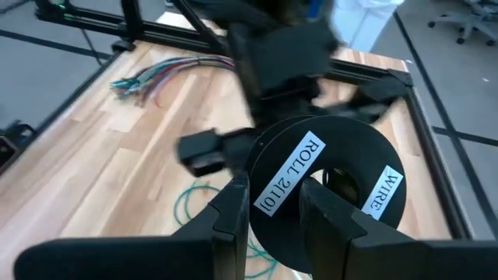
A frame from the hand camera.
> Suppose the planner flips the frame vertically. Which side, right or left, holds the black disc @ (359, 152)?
right
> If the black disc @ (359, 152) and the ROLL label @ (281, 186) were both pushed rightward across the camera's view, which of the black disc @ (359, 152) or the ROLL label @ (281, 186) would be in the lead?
the black disc
